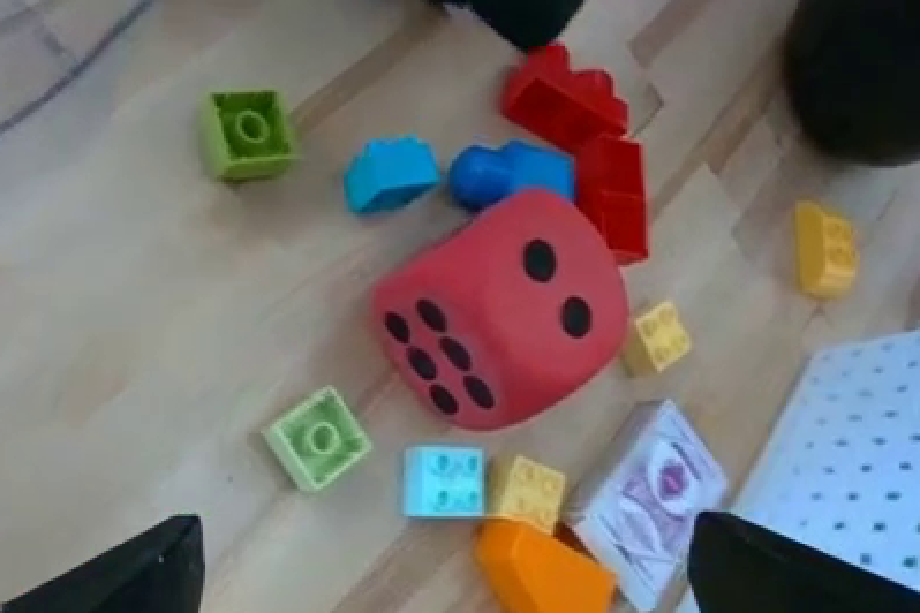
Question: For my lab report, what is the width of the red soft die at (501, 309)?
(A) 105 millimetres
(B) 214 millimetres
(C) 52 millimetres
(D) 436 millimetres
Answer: (A) 105 millimetres

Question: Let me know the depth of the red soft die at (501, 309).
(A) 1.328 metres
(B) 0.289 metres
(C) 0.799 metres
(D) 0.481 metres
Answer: (B) 0.289 metres

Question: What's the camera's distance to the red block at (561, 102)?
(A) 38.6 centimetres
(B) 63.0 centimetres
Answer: (A) 38.6 centimetres

